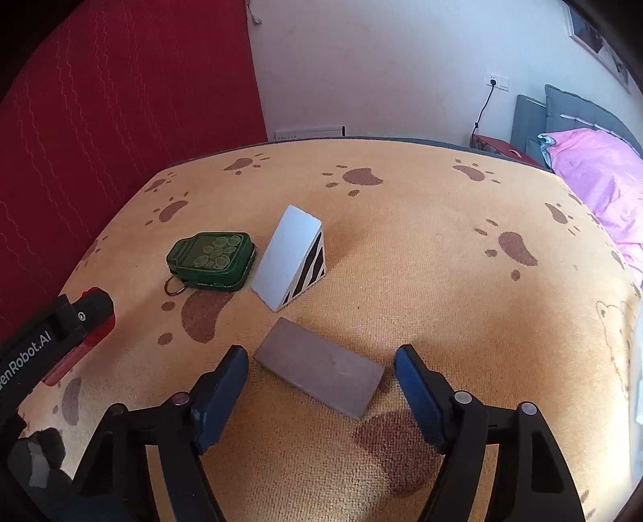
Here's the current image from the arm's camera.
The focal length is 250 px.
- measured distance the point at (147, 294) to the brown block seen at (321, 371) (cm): 15.4
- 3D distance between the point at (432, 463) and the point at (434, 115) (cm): 152.8
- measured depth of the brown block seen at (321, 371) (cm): 10.6
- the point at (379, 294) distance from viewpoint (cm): 14.5
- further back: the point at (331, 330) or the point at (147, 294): point at (147, 294)
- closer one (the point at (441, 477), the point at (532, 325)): point at (441, 477)
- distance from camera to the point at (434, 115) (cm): 105.6
